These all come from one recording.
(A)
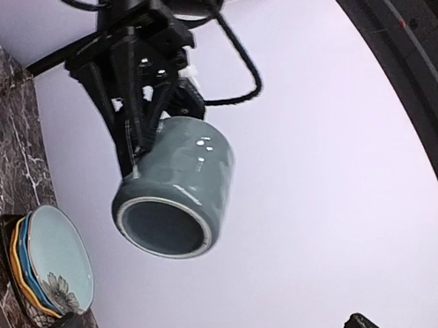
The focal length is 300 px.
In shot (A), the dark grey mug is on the left.
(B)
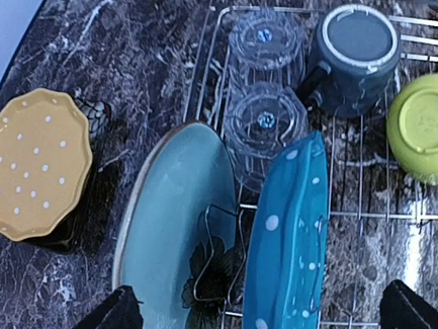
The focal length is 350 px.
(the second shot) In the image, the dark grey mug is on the right.
